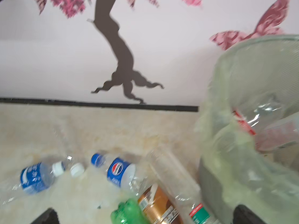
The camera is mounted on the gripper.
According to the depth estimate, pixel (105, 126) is 56.7 centimetres from the camera.
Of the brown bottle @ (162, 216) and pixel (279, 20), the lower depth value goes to the brown bottle @ (162, 216).
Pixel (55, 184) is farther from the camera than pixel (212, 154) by 27.7 centimetres.
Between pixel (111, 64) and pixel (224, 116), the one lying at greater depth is pixel (111, 64).
